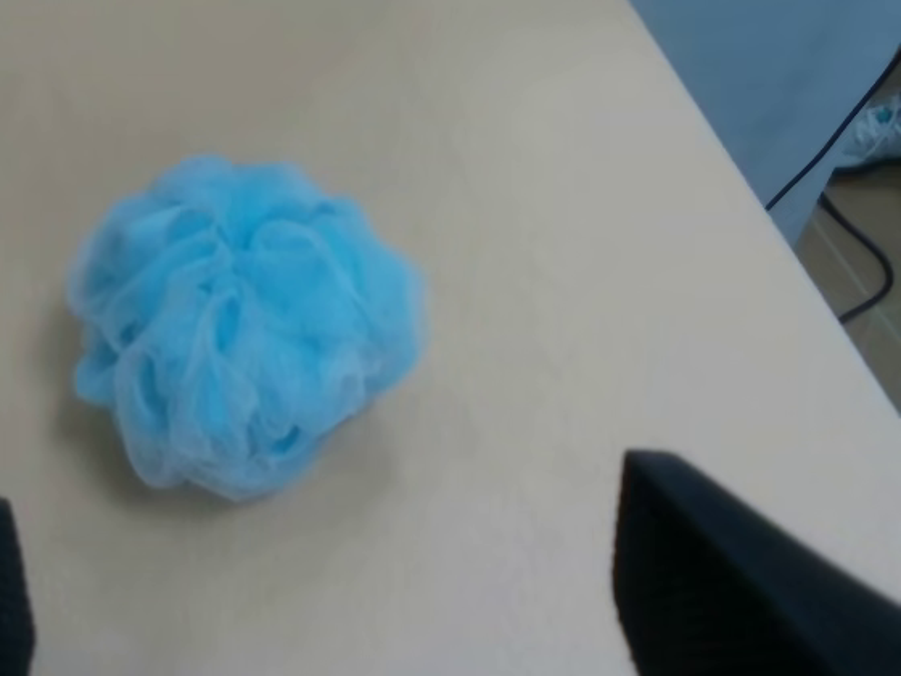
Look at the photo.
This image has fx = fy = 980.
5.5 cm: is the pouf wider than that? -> yes
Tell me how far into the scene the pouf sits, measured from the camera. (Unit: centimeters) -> 35.3 cm
